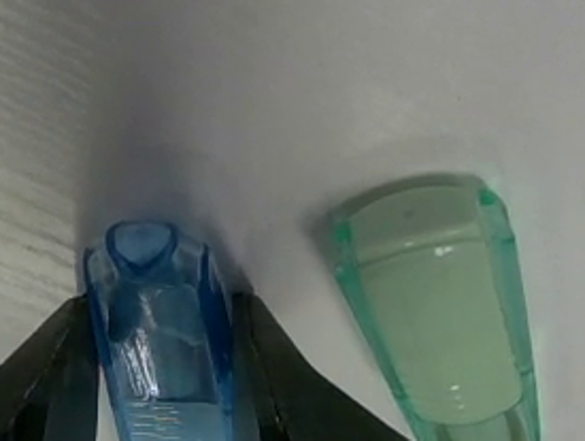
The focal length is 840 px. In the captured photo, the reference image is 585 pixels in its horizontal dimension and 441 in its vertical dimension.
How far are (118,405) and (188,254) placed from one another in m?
0.036

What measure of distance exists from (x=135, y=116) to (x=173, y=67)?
0.035 ft

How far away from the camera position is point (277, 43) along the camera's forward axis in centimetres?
11.5

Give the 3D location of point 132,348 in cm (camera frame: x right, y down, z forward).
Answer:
(-2.7, 2.1, 13.8)

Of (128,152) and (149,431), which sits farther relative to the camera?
(149,431)

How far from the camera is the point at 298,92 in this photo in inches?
4.76

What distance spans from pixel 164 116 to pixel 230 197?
1.9 cm

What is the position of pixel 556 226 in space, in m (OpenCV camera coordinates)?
(0.043, 0.001, 0.144)

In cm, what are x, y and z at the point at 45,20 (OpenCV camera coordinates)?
(-3.3, -2.7, 11.0)

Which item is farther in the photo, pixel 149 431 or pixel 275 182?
pixel 149 431

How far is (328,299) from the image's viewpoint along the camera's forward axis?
0.154 m

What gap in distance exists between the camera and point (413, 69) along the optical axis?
0.391ft

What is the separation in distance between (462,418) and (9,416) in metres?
0.093

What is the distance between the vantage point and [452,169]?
0.436ft

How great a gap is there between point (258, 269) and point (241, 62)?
4.3 cm

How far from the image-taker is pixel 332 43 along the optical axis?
11.5cm

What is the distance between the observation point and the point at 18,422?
3.41 inches

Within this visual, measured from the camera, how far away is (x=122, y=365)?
14.1 cm

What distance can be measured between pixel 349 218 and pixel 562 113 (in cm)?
3.5

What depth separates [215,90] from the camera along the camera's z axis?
120 mm
